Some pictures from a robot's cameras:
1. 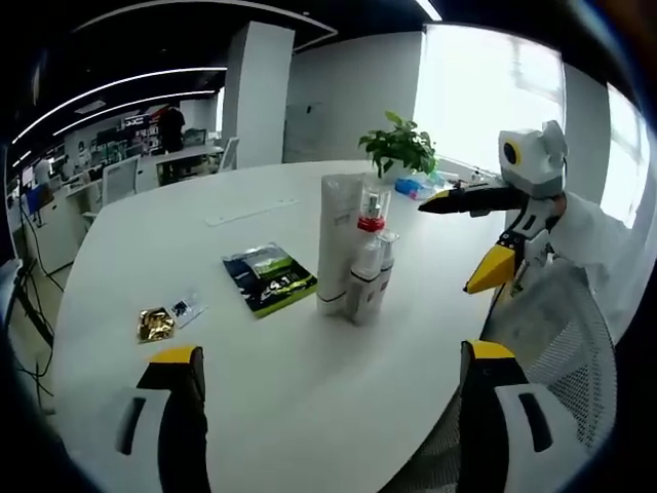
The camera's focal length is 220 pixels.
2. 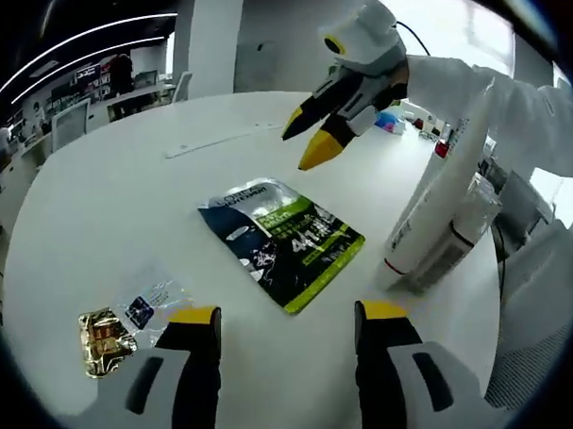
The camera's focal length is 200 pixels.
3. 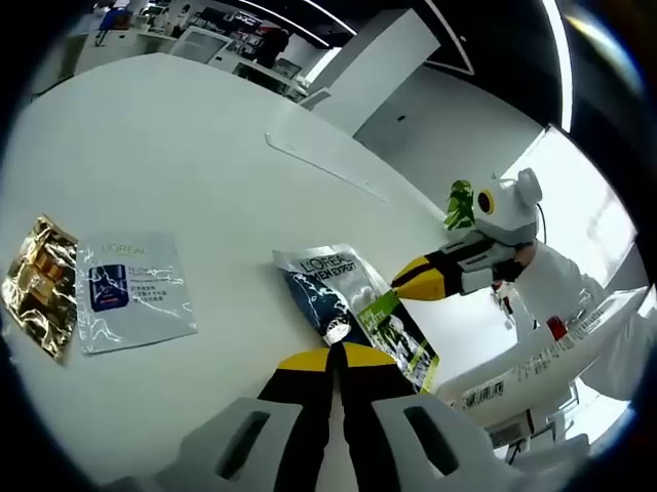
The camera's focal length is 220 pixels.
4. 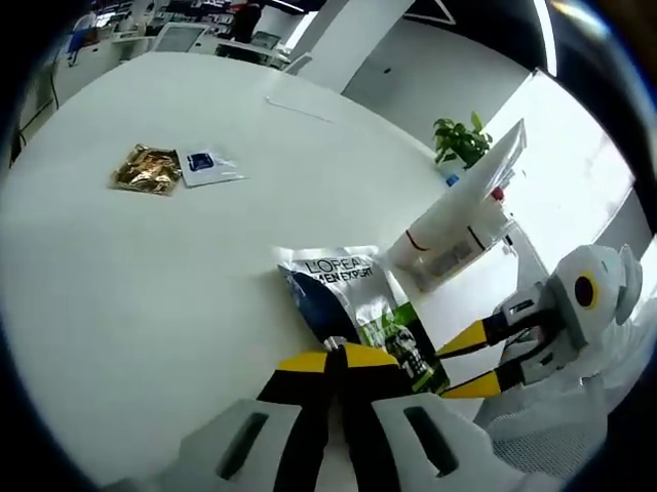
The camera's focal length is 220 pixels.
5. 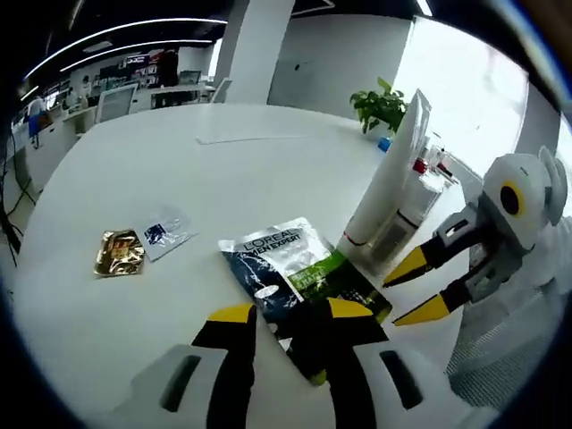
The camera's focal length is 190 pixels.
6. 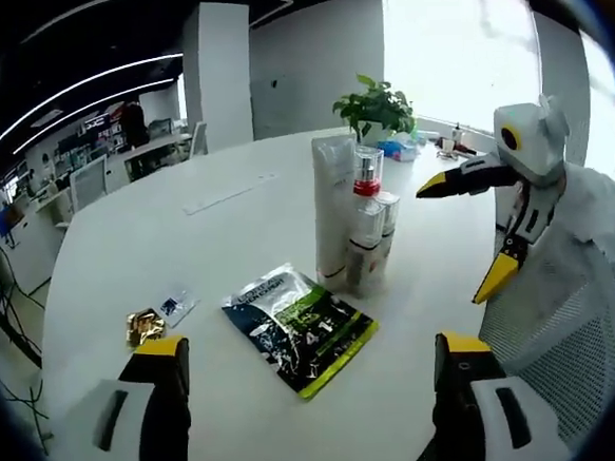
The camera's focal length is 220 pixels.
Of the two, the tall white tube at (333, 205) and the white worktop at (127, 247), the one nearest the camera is the tall white tube.
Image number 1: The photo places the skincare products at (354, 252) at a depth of 9.5 inches.
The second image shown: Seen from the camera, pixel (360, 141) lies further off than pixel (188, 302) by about 13.5 inches.
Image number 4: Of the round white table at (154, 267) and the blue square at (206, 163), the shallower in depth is the round white table.
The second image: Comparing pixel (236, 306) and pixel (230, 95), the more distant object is pixel (230, 95).
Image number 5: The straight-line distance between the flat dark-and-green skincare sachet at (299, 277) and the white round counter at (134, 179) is 11.7 inches.
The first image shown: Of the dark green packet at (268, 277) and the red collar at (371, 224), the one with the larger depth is the dark green packet.
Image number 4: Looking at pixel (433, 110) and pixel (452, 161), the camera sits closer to pixel (452, 161).
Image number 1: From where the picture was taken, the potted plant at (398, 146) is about 35.6 inches away.
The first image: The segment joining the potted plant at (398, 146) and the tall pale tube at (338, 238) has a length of 34.2 inches.
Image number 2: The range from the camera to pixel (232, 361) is 4.2 inches.
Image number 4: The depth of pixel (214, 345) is 3.7 inches.
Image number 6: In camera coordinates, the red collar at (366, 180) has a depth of 9.6 inches.
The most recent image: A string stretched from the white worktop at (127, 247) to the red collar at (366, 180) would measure 19.0 inches.
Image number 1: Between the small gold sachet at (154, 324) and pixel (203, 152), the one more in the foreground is the small gold sachet at (154, 324).
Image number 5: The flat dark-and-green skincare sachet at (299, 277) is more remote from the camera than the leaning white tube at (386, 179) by 1.4 inches.
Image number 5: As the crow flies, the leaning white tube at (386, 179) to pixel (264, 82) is 122.1 inches.
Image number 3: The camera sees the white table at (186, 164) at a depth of 5.8 inches.
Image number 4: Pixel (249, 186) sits 7.1 inches from the camera.
